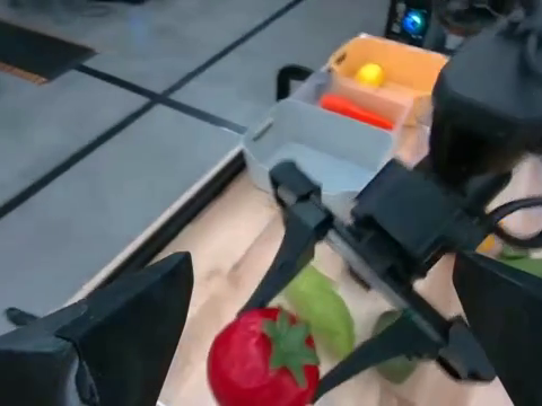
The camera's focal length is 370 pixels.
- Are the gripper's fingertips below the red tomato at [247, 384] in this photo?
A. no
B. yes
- A.
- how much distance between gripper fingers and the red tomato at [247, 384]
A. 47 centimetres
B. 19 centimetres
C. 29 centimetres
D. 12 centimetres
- D.
